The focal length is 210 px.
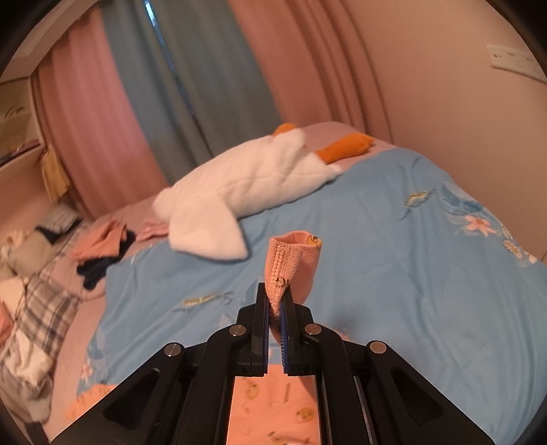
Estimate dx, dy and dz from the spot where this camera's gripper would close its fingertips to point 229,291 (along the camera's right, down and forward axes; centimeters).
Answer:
(-10.1, 9.1, 33.8)

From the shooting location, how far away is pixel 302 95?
0.992 meters

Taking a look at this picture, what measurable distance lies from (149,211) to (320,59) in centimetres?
130.0

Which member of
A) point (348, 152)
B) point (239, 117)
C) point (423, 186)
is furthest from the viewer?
point (239, 117)

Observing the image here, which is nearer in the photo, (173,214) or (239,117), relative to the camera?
(173,214)

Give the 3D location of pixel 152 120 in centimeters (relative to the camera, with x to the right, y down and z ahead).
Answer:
(-74.6, -71.1, 101.4)

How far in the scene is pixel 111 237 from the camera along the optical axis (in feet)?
2.207

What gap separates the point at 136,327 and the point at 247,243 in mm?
400

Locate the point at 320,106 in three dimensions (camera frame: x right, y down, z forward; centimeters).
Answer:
(27.1, -73.9, 102.8)

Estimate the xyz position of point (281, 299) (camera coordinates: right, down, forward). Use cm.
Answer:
(0.4, 3.1, 9.8)

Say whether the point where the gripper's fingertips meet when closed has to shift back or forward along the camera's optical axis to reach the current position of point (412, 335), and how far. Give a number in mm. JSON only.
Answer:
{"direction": "forward", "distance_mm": 115}

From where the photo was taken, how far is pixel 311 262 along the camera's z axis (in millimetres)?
112

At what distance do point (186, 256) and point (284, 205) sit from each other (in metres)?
0.305

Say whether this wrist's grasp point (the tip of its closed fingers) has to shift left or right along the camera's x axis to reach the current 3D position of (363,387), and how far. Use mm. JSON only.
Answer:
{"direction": "right", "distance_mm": 31}

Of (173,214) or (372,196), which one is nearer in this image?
(372,196)

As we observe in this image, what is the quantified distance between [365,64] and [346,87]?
232mm

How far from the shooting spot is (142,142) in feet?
3.526

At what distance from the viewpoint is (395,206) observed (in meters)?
0.429

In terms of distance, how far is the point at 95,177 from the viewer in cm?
109.8

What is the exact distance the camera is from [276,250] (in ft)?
0.362

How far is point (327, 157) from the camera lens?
25.72 inches

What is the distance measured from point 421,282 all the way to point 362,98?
120.2 cm

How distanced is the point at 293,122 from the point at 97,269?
120.9cm

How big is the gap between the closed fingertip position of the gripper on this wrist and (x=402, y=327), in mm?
264

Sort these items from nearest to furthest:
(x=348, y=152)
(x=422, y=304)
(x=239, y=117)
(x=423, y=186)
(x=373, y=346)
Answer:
(x=373, y=346), (x=422, y=304), (x=423, y=186), (x=348, y=152), (x=239, y=117)

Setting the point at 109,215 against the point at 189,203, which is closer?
the point at 189,203

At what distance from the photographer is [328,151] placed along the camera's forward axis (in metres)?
0.656
